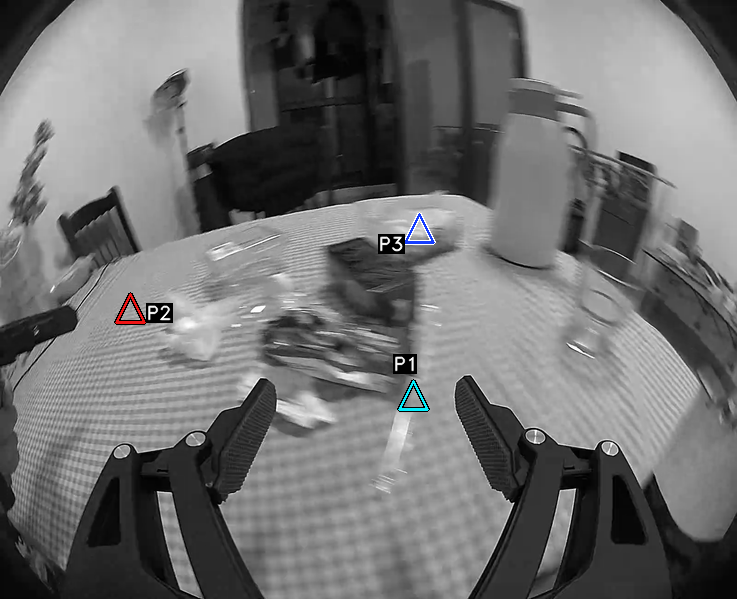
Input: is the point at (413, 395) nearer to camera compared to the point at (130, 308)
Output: Yes
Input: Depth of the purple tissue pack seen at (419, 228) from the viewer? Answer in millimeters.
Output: 406
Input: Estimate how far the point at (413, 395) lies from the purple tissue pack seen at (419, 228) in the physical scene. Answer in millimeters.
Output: 257
